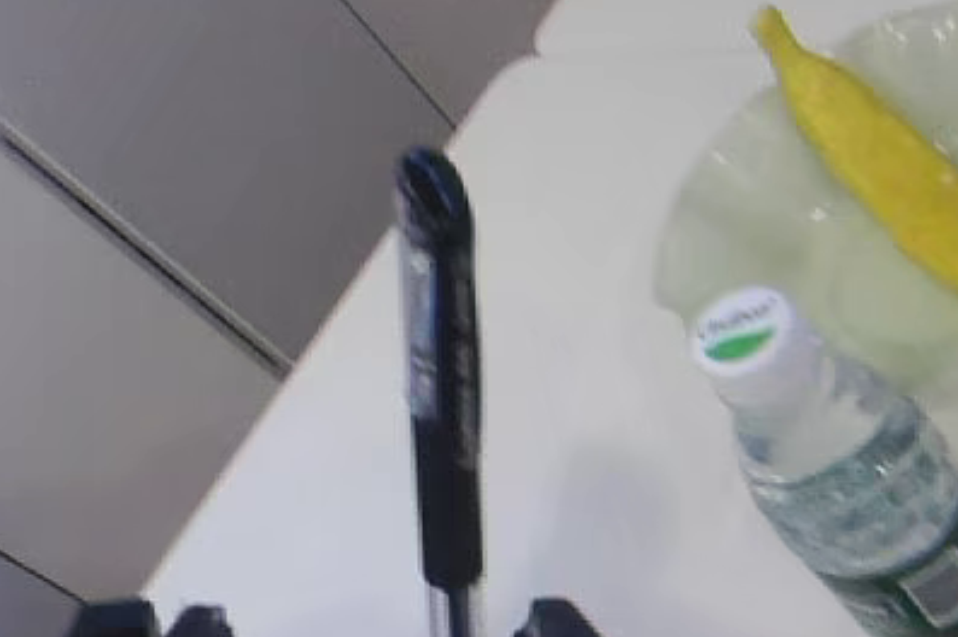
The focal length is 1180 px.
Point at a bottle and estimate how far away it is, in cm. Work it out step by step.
Location: (857, 481)
Endpoints: (789, 543), (936, 430)
Size in pixels = √((936 - 789)² + (543 - 430)²) = 185 px
Physical size ≈ 5.8 cm
Distance from the camera = focal length × physical size / size in pixels = 1180 × 5.8 / 185 = 37.0 cm
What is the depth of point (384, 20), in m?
1.516
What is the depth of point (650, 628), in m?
0.535
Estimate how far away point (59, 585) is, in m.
1.468
